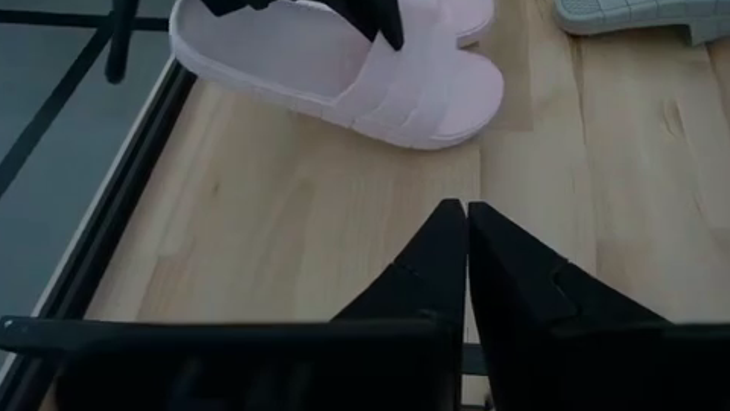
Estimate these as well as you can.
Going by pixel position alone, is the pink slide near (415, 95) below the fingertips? no
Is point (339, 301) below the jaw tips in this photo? yes
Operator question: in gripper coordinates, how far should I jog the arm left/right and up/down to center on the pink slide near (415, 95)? 15 mm left, 35 mm down
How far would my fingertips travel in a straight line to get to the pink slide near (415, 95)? 257 mm
